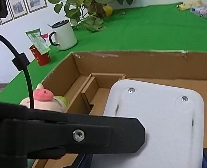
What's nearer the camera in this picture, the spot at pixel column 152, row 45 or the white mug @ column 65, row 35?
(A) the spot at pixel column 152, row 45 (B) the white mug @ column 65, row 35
A
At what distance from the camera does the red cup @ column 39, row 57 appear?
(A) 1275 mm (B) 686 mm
B
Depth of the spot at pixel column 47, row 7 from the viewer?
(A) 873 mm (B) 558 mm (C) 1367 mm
C
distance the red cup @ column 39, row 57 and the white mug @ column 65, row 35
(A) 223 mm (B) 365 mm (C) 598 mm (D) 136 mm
D
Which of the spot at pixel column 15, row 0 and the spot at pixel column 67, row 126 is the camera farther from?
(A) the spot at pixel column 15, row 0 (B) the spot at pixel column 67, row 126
A
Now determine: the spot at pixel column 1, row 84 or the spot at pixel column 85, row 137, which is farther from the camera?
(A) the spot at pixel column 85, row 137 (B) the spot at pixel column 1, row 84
B
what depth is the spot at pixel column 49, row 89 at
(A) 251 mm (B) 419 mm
B
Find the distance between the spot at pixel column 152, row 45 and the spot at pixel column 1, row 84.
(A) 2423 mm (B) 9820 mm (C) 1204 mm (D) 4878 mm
A
